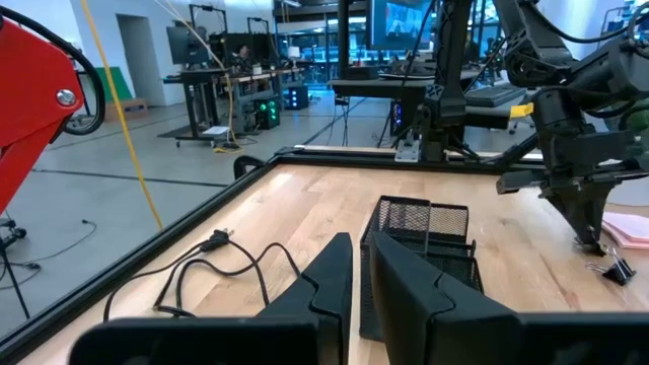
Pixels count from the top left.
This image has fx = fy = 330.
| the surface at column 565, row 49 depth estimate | 44.7 cm |
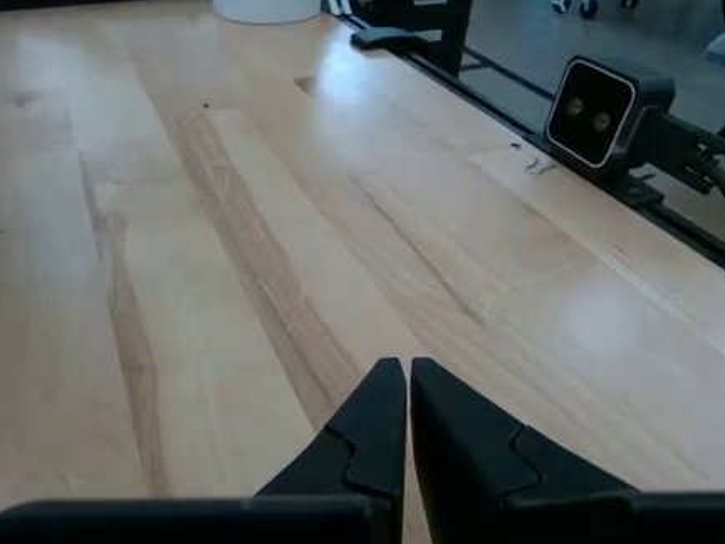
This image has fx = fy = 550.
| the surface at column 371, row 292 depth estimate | 20.6 cm |
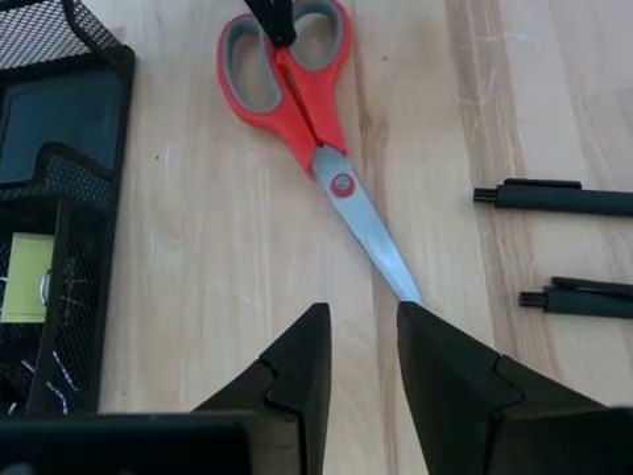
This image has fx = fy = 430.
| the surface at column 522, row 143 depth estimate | 18.7 cm |
